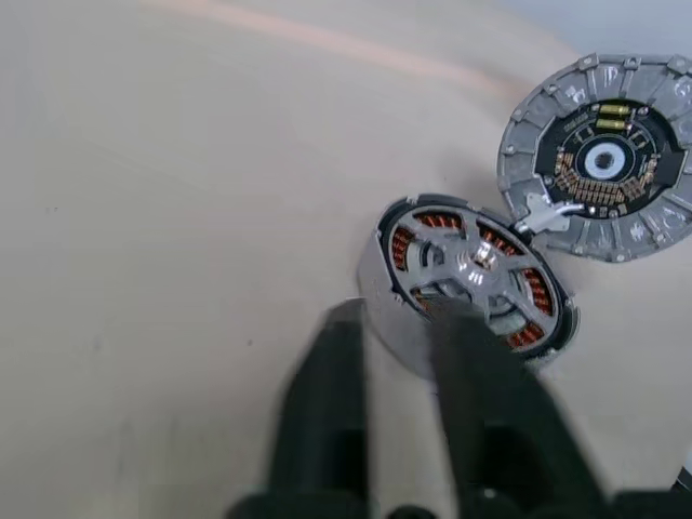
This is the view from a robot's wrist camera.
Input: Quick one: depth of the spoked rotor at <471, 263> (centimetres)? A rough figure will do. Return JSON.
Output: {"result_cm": 15}
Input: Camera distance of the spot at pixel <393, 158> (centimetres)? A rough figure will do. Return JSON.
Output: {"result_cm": 22}
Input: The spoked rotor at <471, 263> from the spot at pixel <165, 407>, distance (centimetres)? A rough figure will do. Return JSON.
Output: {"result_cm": 11}
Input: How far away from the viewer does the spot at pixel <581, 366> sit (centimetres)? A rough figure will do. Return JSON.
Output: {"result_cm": 17}
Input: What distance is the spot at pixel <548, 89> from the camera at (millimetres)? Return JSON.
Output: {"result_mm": 162}
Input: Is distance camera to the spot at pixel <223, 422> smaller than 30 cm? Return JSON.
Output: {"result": true}
